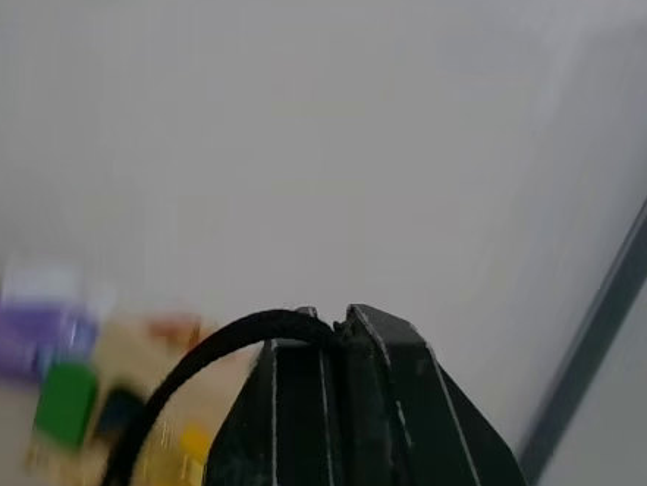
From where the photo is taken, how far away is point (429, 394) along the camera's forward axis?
0.229 ft

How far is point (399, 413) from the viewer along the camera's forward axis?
6.7 cm

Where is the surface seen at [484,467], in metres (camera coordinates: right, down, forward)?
(0.018, 0.025, 0.064)

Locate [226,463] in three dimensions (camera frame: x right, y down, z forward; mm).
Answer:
(-11, 25, 65)

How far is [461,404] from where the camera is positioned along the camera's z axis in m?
0.070

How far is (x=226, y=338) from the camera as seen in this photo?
3.20 inches

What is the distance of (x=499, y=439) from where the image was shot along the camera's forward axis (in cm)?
6.8

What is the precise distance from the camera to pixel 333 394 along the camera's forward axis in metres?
0.074

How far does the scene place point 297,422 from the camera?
68mm

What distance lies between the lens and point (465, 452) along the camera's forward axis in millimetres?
65

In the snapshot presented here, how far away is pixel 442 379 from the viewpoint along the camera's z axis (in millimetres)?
73
